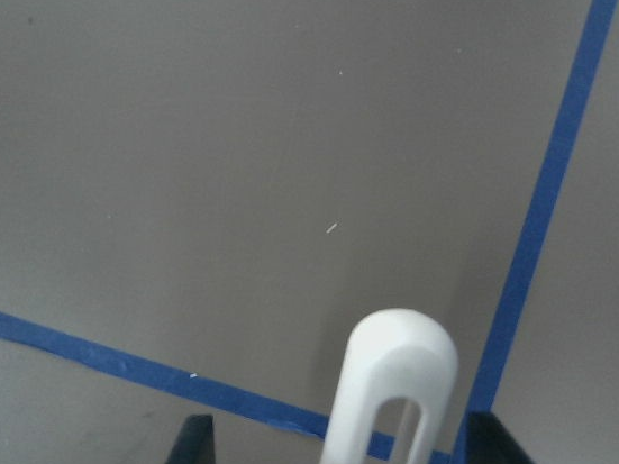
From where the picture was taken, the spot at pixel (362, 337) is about 7.6 inches away.
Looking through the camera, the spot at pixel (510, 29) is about 8.2 inches away.
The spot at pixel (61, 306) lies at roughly 7.6 inches from the camera.
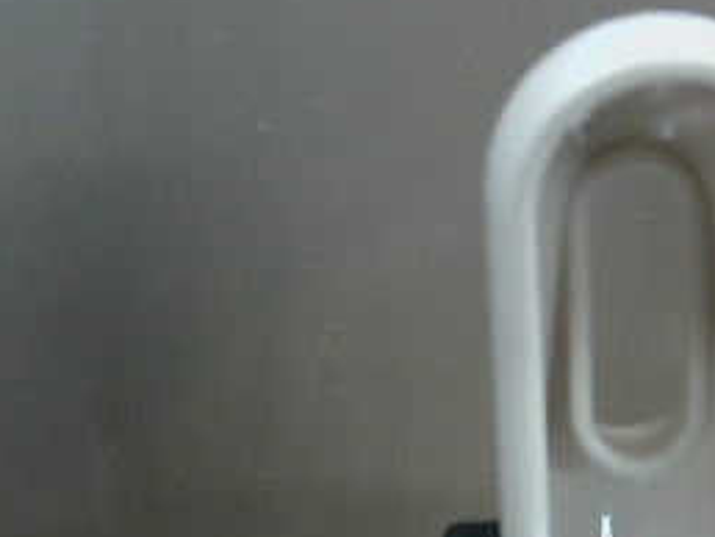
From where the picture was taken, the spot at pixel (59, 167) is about 8.1 inches away.
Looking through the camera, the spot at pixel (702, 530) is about 5.4 inches away.
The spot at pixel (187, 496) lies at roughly 8.5 inches from the camera.
